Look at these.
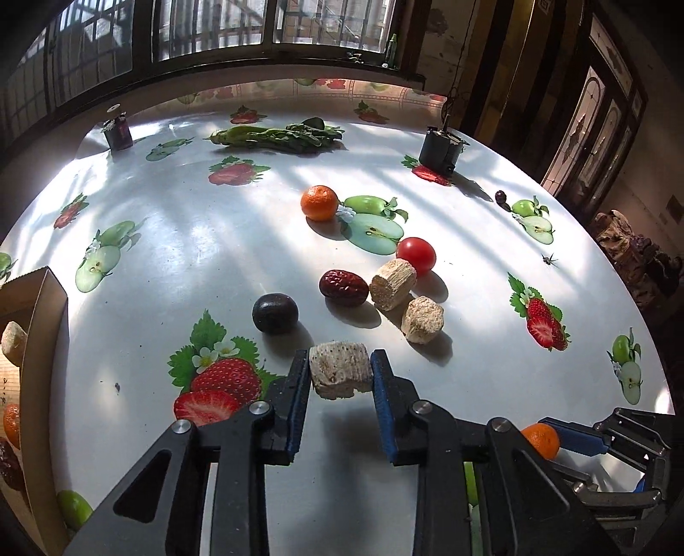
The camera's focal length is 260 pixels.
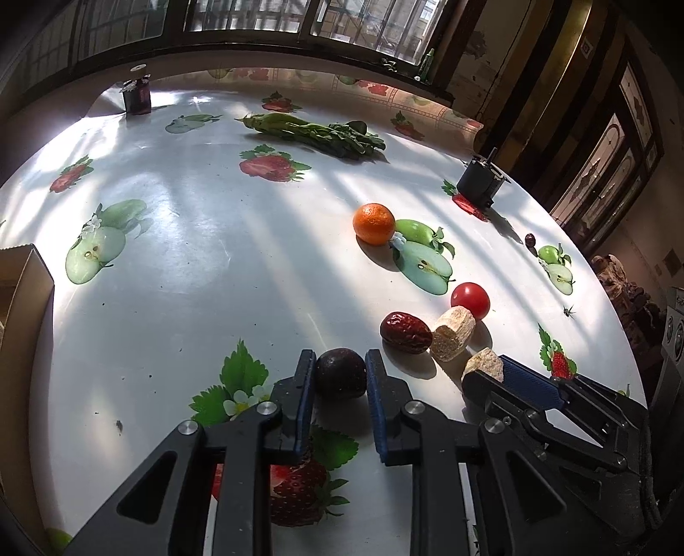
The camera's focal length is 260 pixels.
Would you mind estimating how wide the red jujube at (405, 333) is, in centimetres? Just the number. 2.2
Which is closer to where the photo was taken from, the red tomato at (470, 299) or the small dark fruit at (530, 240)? red tomato
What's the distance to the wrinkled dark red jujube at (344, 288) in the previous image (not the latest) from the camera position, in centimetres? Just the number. 16.7
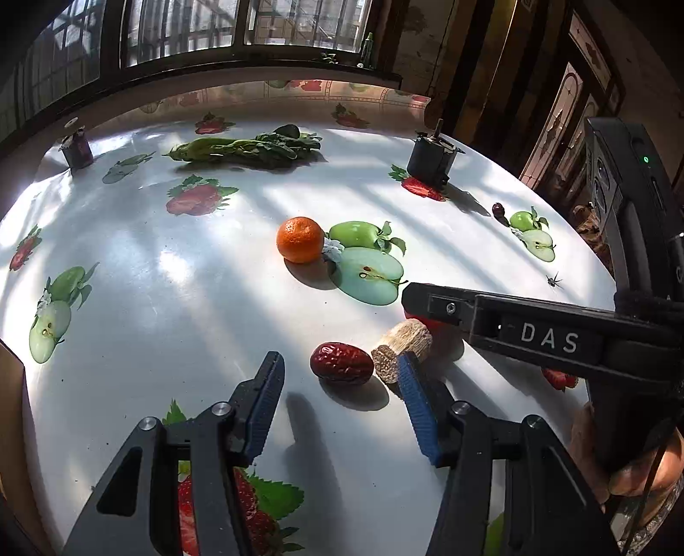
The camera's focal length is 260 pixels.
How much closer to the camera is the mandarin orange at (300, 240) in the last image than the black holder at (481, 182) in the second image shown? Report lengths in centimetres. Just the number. 14.5
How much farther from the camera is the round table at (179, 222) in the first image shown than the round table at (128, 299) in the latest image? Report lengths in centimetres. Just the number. 7.1
